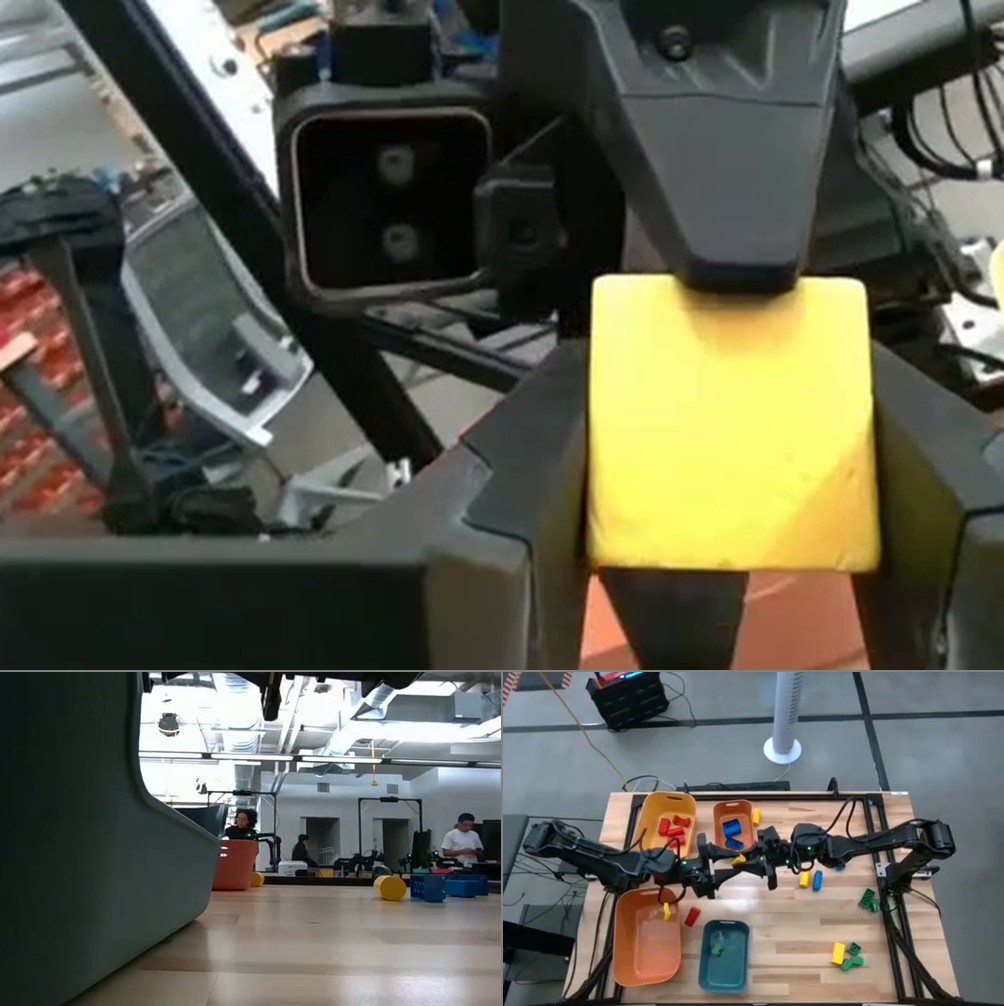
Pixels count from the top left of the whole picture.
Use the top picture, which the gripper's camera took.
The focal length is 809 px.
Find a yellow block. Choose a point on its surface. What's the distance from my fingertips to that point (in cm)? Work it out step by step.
Where the fingertips would meet: at (687, 381), depth ≈ 10.9 cm
Yellow block: at (734, 409), depth ≈ 8.6 cm
Ahead = object depth − fingertip depth = 8.6 − 10.9 = -2.3 cm
Right of the fingertips ≈ 0.3 cm
Down from the fingertips ≈ -0.1 cm
Distance = √(ahead² + right² + down²) = √((-2.3)² + 0.3² + (-0.1)²) = 2.3 cm
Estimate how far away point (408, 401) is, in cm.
59.2
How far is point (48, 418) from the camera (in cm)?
223.0
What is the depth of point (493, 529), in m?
0.061
